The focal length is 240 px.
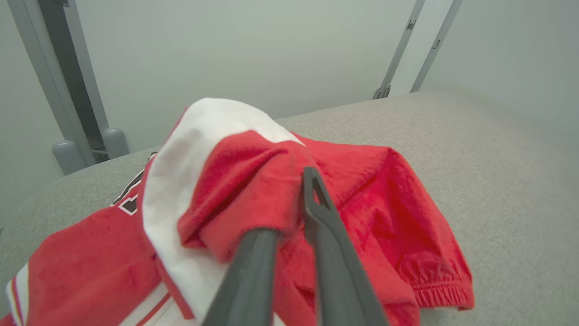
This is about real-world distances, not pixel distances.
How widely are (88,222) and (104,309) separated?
0.256 feet

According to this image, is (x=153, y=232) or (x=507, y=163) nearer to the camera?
(x=153, y=232)

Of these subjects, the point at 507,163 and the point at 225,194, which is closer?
the point at 225,194

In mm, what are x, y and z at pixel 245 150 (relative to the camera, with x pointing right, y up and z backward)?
(-17, 5, -91)

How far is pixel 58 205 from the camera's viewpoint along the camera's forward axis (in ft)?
0.763

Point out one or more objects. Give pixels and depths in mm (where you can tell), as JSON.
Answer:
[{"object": "clothing", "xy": [378, 217]}, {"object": "seat", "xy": [518, 173], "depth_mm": 371}]

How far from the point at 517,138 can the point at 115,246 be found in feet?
2.271

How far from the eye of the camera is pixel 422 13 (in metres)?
0.895

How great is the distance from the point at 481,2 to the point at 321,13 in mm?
561

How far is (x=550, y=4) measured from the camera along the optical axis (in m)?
0.586

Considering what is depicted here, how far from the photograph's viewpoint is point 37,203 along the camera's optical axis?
239mm

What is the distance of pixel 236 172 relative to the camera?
0.089m

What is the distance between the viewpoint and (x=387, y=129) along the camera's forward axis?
0.418 meters

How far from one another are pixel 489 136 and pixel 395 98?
20.9cm

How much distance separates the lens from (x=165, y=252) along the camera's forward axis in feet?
0.336

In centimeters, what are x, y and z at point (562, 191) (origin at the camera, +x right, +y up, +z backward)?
(44.1, -4.6, -35.5)

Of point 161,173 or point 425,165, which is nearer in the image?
point 161,173

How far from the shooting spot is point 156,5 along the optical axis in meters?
0.423
